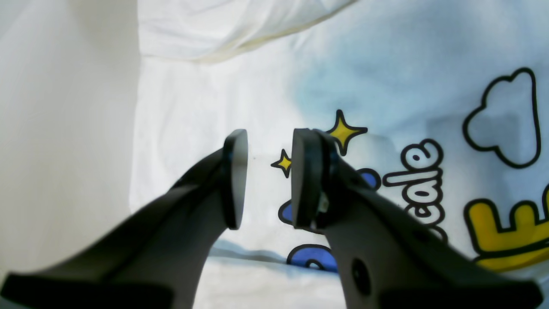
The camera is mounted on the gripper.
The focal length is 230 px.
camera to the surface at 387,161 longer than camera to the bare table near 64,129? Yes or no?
No

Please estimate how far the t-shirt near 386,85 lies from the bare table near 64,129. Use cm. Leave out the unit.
29.7

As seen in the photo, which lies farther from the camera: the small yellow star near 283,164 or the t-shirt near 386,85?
small yellow star

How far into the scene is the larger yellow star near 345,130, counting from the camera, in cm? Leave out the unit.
16.3

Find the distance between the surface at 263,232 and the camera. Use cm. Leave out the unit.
19.0

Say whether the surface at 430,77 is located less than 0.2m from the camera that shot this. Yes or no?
Yes

